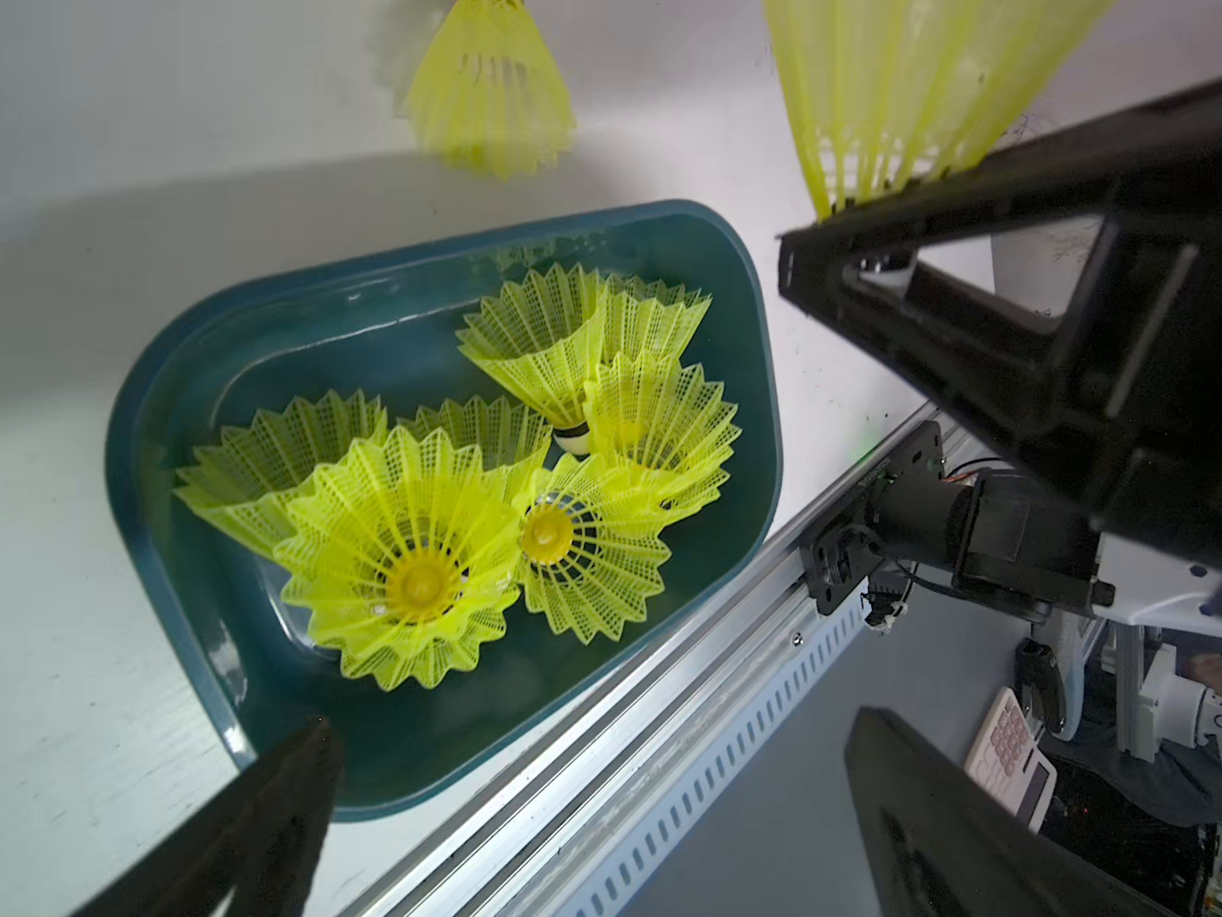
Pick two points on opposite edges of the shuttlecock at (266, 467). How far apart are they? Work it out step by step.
True span ≈ 6.4 cm
Edges: (213, 524), (336, 393)
Apparent span = sqrt((336 - 213)^2 + (524 - 393)^2) = 180 px
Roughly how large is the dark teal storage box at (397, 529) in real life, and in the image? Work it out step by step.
True span ≈ 24.7 cm
Edges: (144, 585), (780, 447)
Apparent span = sqrt((780 - 144)^2 + (585 - 447)^2) = 651 px
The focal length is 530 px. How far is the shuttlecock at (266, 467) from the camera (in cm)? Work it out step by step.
Distance = focal length * true span / apparent span = 530 * 6.4 / 180 = 18.8 cm
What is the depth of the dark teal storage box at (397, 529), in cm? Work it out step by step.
Distance = focal length * true span / apparent span = 530 * 24.7 / 651 = 20.1 cm
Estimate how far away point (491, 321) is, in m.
0.22
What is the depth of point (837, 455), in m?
0.41
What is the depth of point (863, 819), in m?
0.10
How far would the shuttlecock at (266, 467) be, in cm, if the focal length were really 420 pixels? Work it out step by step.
Distance = focal length * true span / apparent span = 420 * 6.4 / 180 = 14.9 cm
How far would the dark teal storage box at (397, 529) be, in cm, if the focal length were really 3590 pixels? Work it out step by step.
Distance = focal length * true span / apparent span = 3590 * 24.7 / 651 = 136.2 cm
